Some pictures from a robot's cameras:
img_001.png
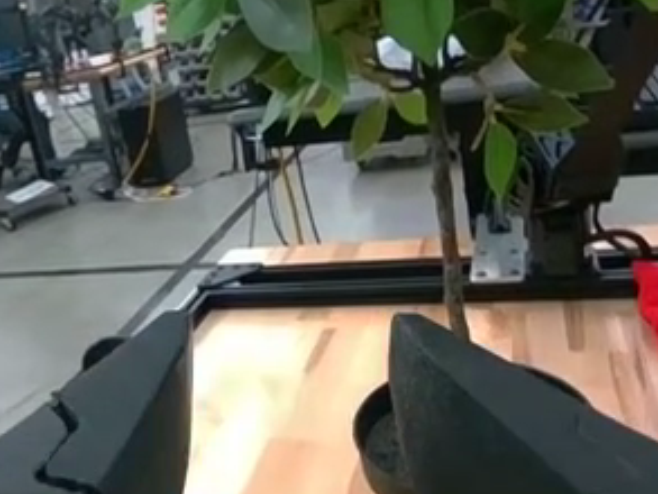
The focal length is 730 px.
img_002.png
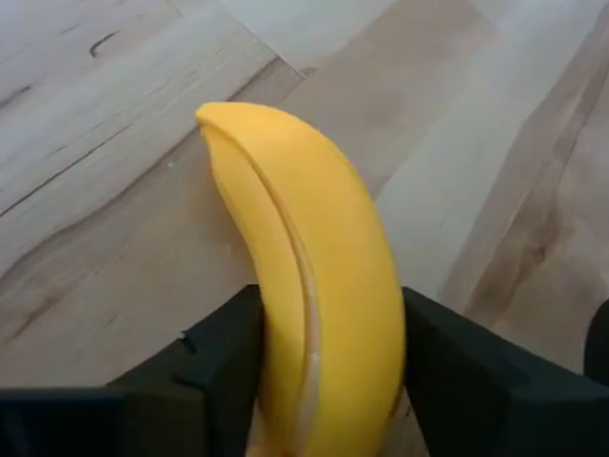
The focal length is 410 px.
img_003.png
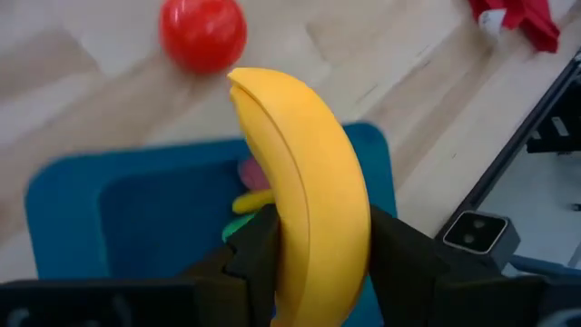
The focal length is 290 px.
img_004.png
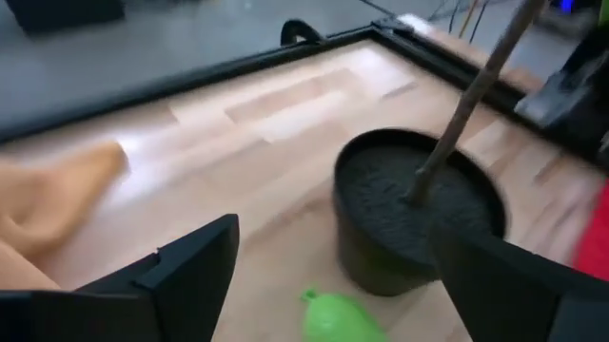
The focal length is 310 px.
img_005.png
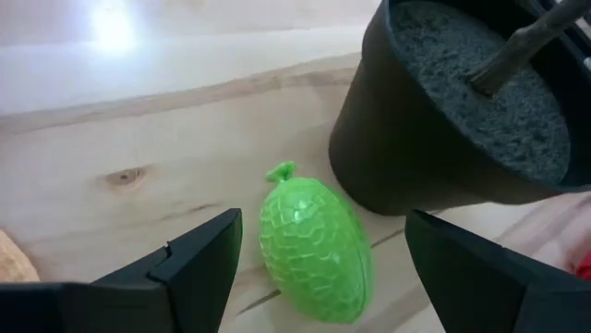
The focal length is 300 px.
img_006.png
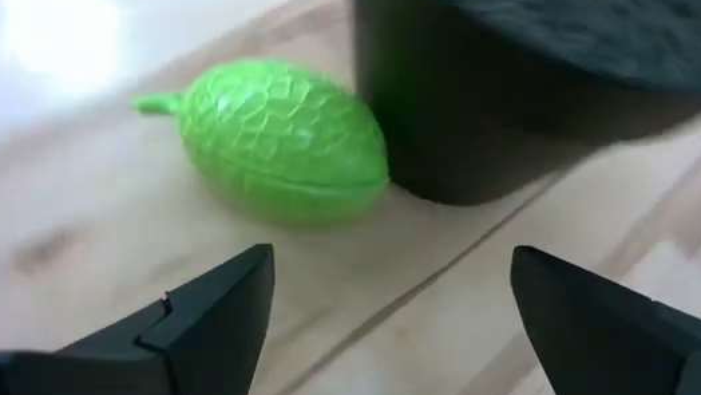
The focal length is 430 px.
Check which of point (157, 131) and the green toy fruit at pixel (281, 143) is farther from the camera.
point (157, 131)
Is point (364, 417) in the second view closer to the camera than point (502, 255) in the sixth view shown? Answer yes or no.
yes
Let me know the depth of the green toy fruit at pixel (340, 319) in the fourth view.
approximately 0.252 m
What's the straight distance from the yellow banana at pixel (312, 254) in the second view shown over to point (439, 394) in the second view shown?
approximately 0.036 m
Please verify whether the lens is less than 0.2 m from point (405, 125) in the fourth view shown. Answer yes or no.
no
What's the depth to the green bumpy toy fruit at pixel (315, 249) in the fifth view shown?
approximately 0.122 m
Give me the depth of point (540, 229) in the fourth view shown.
approximately 0.365 m
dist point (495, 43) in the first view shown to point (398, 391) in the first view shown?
approximately 0.221 m
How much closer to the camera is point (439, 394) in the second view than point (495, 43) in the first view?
0.214 m
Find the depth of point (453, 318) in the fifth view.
approximately 0.080 m
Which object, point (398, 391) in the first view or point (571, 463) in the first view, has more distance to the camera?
point (398, 391) in the first view
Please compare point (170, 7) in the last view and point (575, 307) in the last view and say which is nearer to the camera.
point (575, 307) in the last view
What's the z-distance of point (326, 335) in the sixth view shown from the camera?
approximately 0.152 m
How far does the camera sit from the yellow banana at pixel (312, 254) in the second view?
approximately 0.085 m
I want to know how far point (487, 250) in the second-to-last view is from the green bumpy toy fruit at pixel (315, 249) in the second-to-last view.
approximately 0.064 m
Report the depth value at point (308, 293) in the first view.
approximately 0.908 m
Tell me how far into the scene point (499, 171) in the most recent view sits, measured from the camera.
approximately 0.138 m
